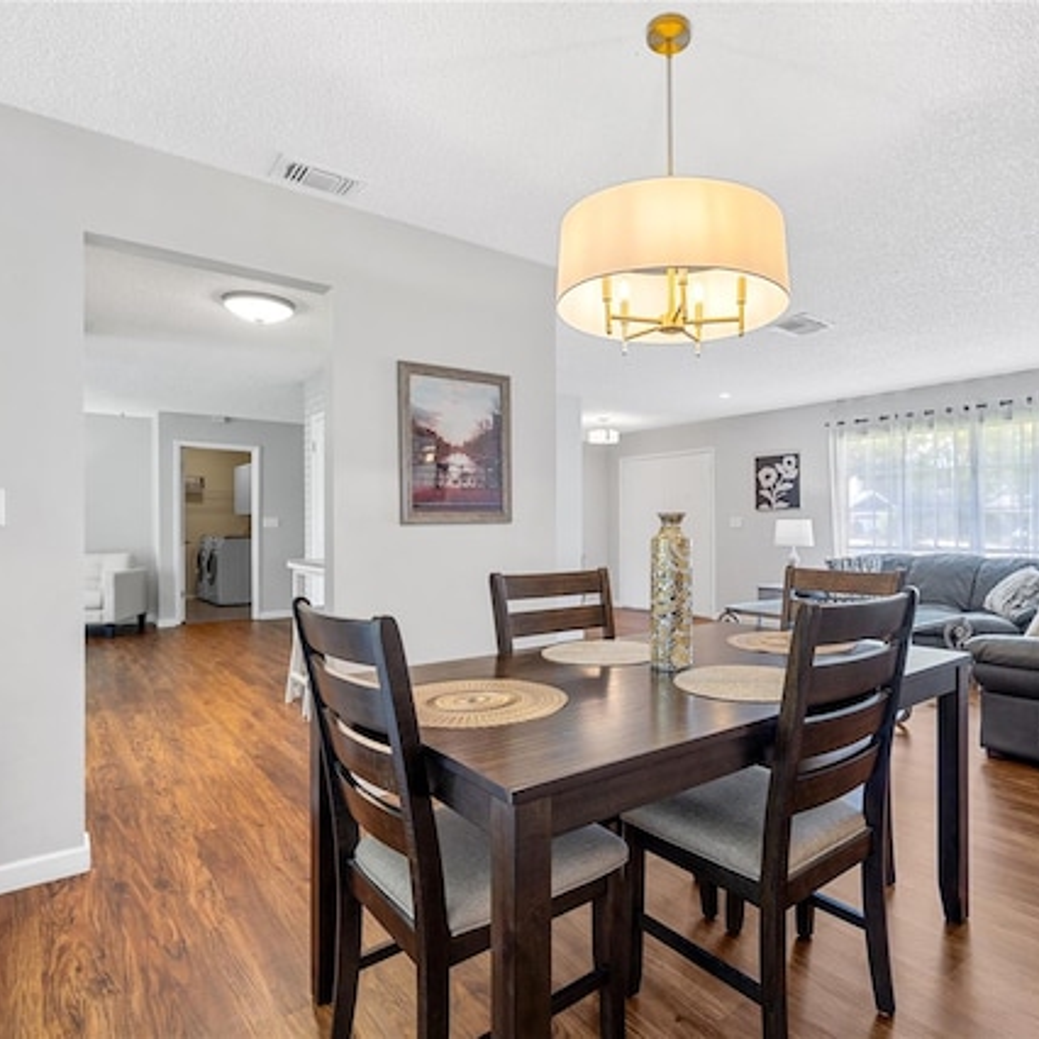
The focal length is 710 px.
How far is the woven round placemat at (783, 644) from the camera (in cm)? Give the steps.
Edges: (727, 641), (856, 644)
True size ≈ 39.2 cm
Size in pixels = √((856 - 727)² + (644 - 641)²) = 129 px
Depth = focal length · true size / size in pixels = 710 · 39.2 / 129 = 215.8 cm
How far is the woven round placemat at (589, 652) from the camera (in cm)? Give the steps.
Edges: (541, 652), (651, 652)
True size ≈ 31.1 cm
Size in pixels = 651 - 541 = 110 px
Depth = focal length · true size / size in pixels = 710 · 31.1 / 110 = 200.7 cm
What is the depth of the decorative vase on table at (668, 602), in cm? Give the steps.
Edges: (671, 511), (670, 673)
True size ≈ 40.4 cm
Size in pixels = √((671 - 670)² + (673 - 511)²) = 162 px
Depth = focal length · true size / size in pixels = 710 · 40.4 / 162 = 177.1 cm
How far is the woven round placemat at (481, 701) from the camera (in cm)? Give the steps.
Edges: (414, 707), (568, 697)
True size ≈ 32.3 cm
Size in pixels = √((568 - 414)² + (707 - 697)²) = 154 px
Depth = focal length · true size / size in pixels = 710 · 32.3 / 154 = 148.9 cm
